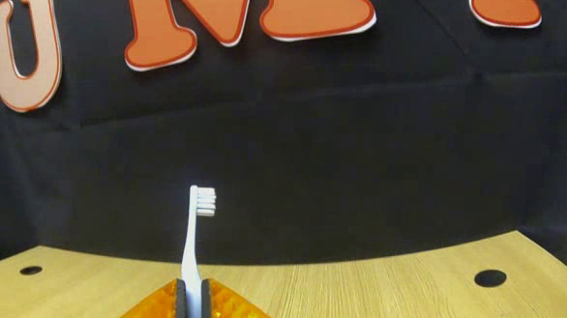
the spot at pixel (327, 35) distance from lens: 31.8cm
the spot at pixel (107, 258) depth from viewpoint: 47.9cm
the spot at pixel (81, 86) depth (from camera): 36.5cm
estimated depth of the spot at pixel (206, 106): 36.3cm
